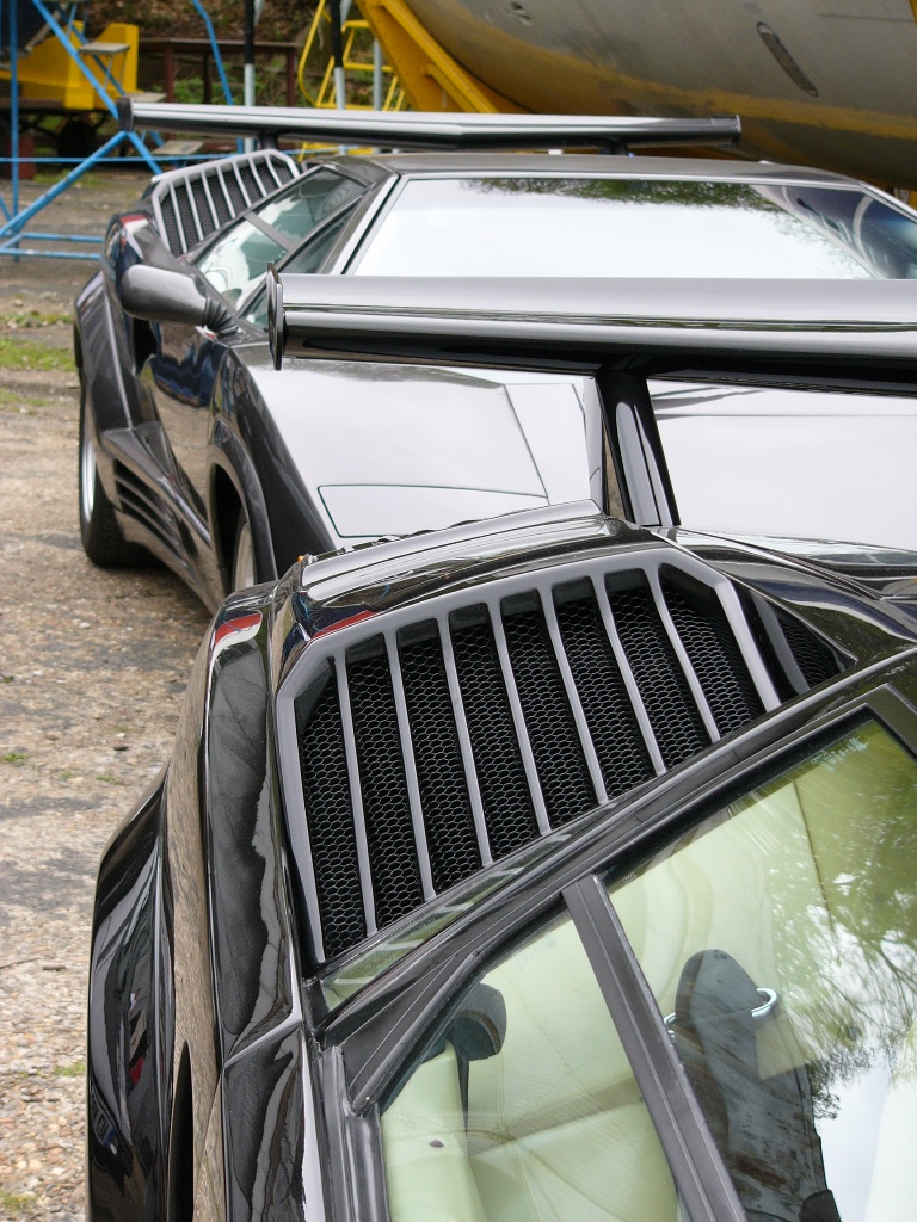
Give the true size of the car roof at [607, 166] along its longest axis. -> Probably 118 cm.
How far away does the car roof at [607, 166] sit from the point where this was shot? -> 479 cm.
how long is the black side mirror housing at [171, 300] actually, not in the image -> I'd say 25 cm.
